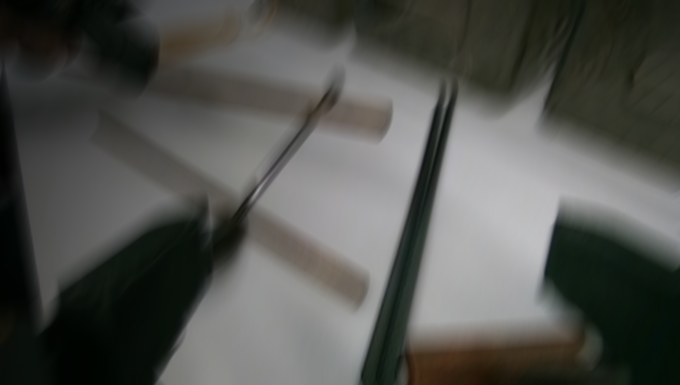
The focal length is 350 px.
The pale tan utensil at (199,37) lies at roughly 0.346 m from the camera.
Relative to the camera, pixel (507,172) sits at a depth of 0.183 m.
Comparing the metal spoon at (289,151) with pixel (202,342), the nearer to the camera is pixel (202,342).
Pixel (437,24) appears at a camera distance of 0.237 m.
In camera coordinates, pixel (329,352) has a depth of 0.133 m.
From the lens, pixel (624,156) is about 0.178 m away.
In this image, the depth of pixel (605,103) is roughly 0.171 m.
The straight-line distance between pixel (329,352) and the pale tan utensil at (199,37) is 0.331 m.
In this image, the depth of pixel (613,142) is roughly 0.177 m.
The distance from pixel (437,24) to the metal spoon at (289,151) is 0.134 m.
